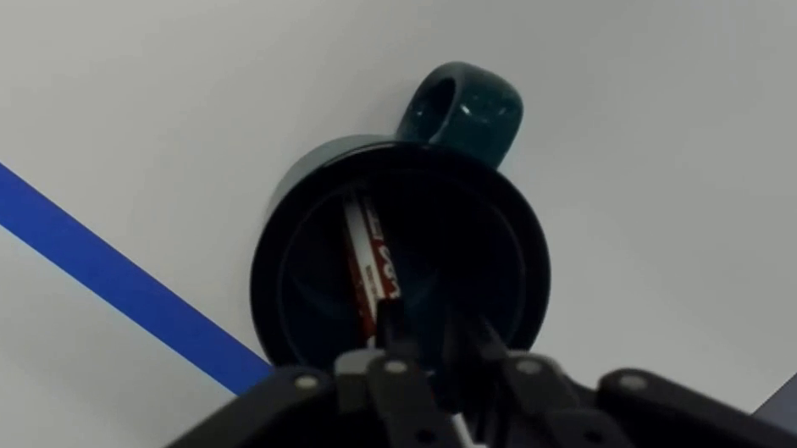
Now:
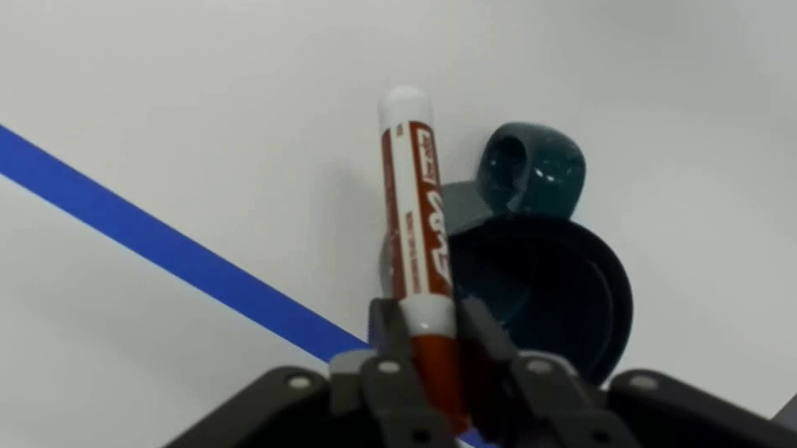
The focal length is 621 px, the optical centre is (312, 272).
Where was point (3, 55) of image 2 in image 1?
out of view
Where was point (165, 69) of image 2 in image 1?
out of view
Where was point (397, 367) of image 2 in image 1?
on the gripper
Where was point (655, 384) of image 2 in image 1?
on the gripper
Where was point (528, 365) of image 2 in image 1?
on the gripper
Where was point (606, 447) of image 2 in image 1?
on the gripper
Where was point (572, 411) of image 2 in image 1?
on the gripper
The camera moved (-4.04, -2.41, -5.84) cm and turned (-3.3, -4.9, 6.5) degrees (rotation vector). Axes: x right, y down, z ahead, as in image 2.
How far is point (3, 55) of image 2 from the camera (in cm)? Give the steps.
Match in image 1: out of view, so can't triangulate
Depth ~ 30.7 cm
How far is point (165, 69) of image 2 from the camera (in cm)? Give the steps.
Match in image 1: out of view, so can't triangulate
Depth ~ 31.1 cm
